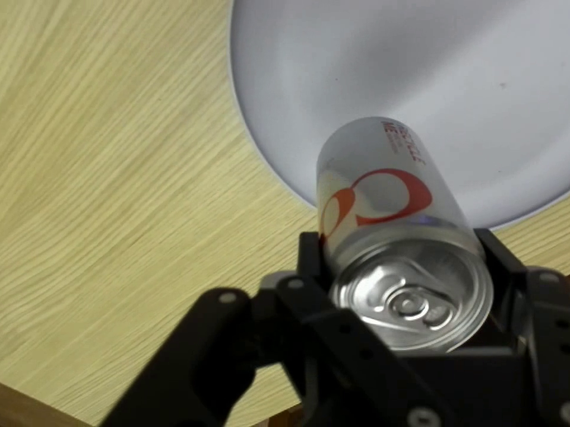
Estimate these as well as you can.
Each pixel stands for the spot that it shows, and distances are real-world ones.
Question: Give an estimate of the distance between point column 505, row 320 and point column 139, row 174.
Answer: roughly 29.3 centimetres

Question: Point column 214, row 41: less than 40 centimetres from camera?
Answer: yep

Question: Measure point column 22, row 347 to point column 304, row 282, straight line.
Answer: roughly 51.4 centimetres

